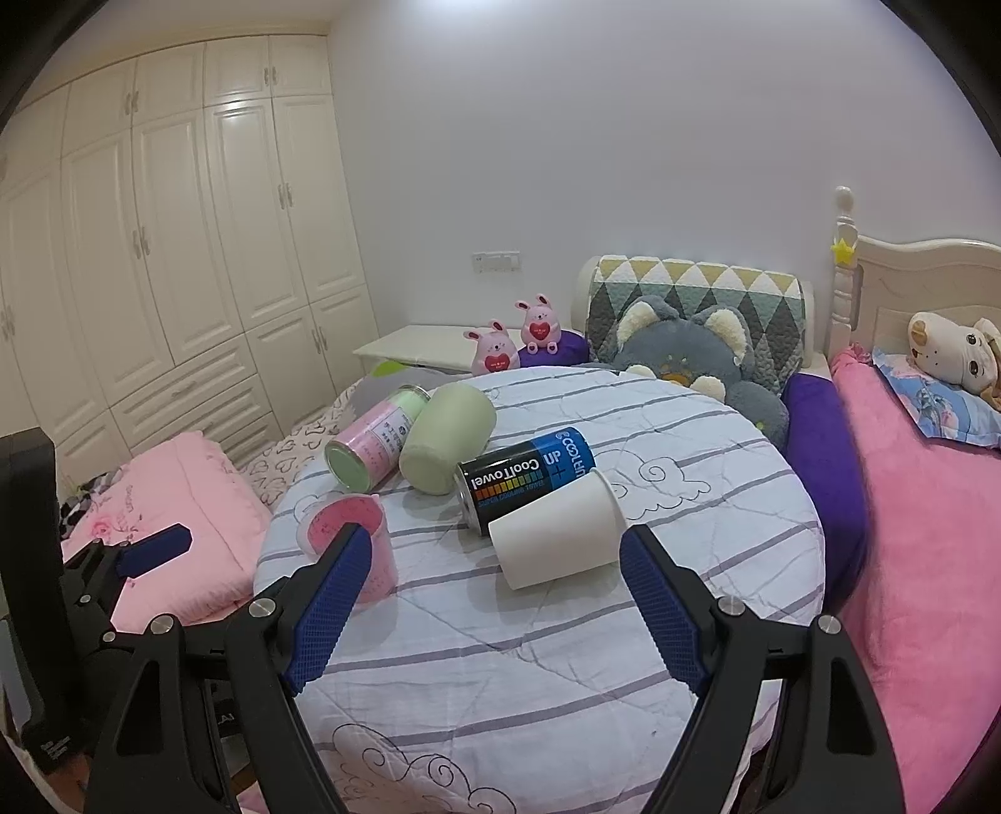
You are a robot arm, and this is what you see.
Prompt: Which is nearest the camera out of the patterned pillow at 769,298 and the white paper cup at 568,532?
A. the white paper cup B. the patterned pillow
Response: A.

